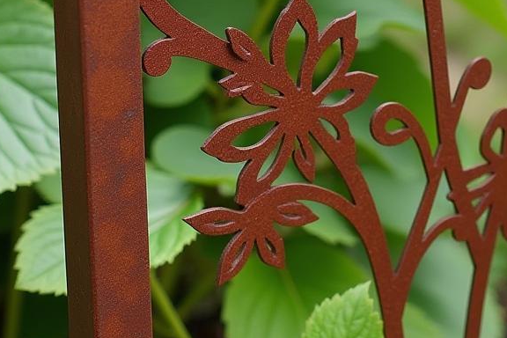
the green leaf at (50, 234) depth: 1.108 metres
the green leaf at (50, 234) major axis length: 0.098 metres
